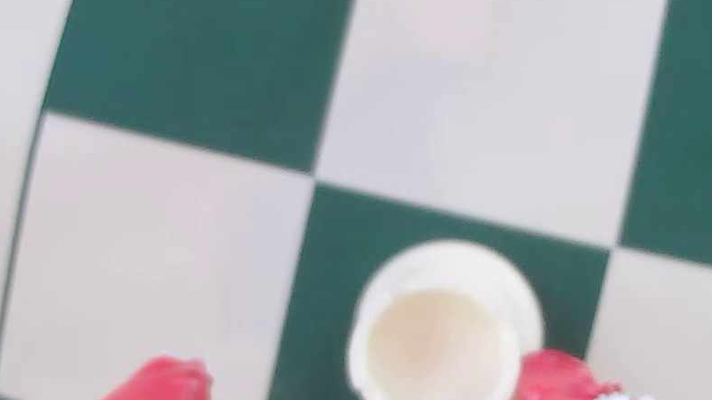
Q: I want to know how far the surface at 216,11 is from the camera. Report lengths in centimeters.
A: 14
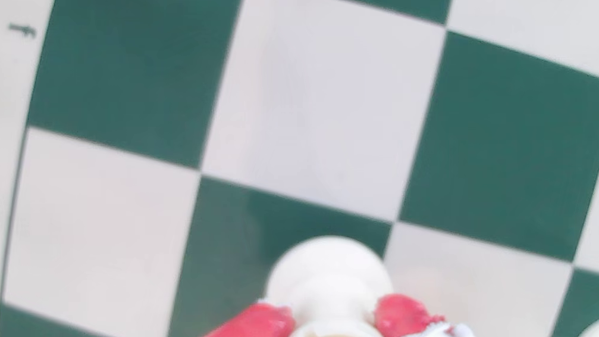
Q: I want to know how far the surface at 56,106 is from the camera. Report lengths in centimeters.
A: 14
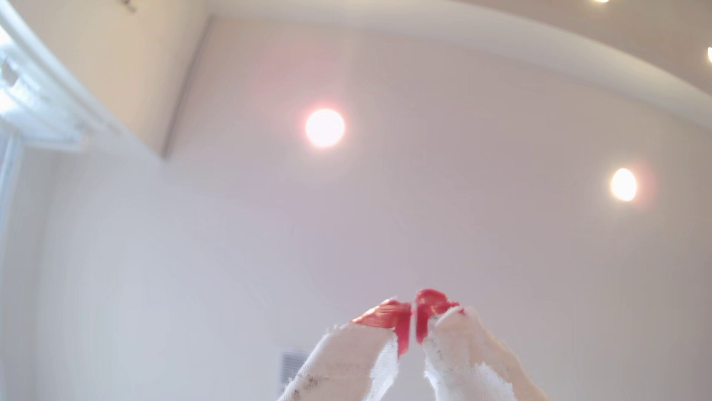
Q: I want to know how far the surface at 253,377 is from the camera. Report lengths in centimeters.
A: 70
